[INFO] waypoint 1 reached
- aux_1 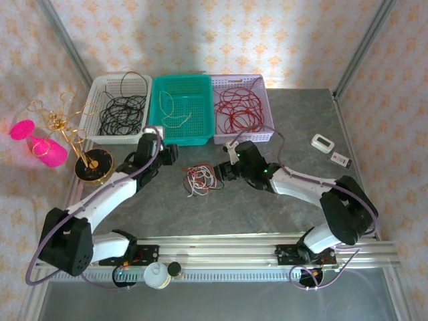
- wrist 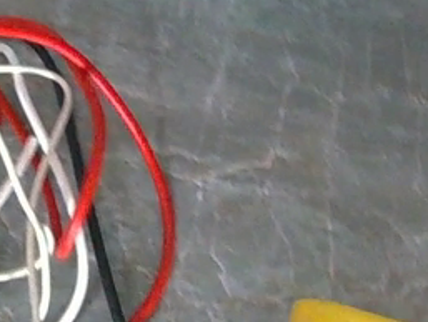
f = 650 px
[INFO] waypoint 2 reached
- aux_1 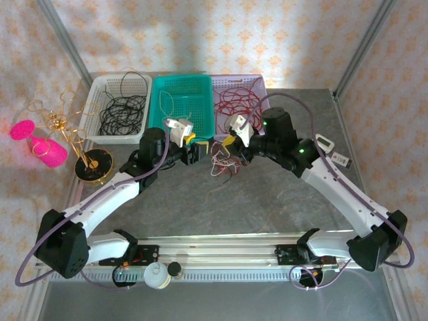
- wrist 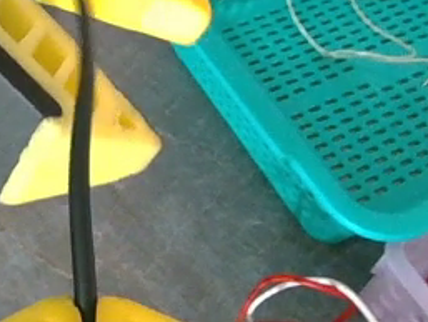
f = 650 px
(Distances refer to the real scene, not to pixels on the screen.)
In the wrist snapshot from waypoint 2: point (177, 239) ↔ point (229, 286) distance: 1.6 inches
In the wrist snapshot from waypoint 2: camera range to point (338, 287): 16.2 inches
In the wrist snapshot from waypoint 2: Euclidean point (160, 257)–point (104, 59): 6.3 inches
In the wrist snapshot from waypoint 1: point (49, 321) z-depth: 7.5 inches
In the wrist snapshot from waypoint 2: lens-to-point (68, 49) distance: 5.8 inches
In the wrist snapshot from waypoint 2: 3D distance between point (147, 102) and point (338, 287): 6.9 inches
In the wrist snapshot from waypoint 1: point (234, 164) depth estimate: 7.6 inches
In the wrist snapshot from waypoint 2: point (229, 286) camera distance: 16.2 inches
